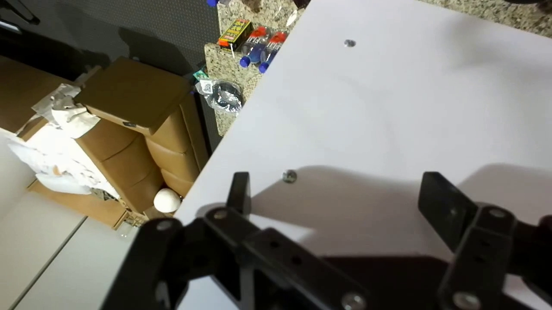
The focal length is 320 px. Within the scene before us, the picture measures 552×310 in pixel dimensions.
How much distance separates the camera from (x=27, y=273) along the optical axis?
3906 millimetres

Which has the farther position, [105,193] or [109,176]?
[105,193]

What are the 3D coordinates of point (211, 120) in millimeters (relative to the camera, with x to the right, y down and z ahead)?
(-627, -330, 2976)

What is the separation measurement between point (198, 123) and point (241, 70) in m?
1.97

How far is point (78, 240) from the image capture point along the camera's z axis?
13.830ft

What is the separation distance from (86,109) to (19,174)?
2490 millimetres

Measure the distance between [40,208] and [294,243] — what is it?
5.34 meters

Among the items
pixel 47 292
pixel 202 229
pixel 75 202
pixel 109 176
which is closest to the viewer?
pixel 202 229

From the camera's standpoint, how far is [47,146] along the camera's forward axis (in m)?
2.99

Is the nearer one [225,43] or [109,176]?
[225,43]

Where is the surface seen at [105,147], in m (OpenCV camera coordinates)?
(-1.491, -0.067, 2.724)

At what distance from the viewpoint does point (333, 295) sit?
0.232ft

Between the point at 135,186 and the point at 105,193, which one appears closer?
the point at 135,186

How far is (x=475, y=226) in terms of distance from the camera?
10.5 cm

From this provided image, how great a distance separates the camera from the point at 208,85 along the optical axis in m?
1.18

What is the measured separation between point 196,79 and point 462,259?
2.69 metres

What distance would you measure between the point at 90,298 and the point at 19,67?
9.075 ft

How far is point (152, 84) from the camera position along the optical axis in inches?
101.28

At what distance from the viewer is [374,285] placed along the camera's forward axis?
8.5 centimetres

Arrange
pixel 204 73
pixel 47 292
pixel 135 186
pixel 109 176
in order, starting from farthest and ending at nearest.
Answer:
pixel 47 292 > pixel 135 186 > pixel 109 176 > pixel 204 73

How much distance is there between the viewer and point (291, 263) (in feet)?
0.28

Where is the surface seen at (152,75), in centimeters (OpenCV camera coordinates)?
(-104.9, -67.1, 263.9)

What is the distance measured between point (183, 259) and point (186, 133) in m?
2.85
